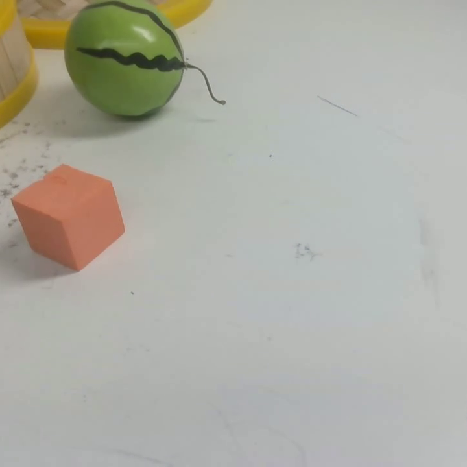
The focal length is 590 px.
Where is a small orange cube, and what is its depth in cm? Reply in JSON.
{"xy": [67, 209], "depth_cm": 28.8}
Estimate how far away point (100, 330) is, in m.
0.276
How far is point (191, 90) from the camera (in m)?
0.440
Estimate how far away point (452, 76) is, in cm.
45.0
